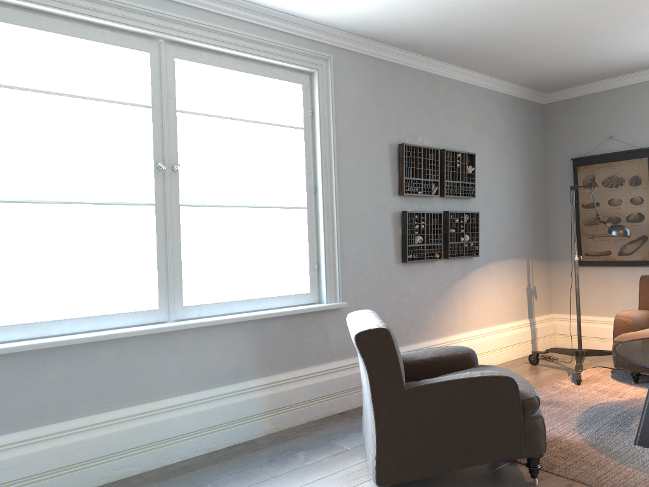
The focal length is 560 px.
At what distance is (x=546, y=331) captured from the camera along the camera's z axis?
19.5 ft

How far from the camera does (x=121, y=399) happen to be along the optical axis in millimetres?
3010

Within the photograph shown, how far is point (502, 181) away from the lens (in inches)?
220

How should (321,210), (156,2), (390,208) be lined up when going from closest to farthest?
(156,2) < (321,210) < (390,208)

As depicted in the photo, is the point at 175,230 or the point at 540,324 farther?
the point at 540,324

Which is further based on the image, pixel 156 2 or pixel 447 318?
pixel 447 318

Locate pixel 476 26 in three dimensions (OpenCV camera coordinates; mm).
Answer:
(1104, -1552, 4086)

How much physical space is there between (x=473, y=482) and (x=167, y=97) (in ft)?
8.73

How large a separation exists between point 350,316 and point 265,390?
0.84 metres

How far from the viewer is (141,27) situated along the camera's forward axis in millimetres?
3144

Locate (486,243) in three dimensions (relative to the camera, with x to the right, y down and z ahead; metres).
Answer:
(1.54, 0.04, 5.35)

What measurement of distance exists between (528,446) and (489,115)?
3.64m

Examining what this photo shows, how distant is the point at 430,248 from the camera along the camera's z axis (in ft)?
15.5

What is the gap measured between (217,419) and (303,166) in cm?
178

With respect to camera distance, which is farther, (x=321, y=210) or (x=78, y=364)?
(x=321, y=210)

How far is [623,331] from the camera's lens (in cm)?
449

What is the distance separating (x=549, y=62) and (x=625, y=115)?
1171 mm

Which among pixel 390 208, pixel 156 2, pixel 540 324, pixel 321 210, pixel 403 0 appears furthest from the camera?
pixel 540 324

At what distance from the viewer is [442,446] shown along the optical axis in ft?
8.58

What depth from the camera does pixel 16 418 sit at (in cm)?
268

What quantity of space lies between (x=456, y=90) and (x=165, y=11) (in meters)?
2.84

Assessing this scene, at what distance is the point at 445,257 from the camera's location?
489 centimetres

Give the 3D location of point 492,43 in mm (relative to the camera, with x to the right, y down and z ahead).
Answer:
(1333, -1556, 4453)
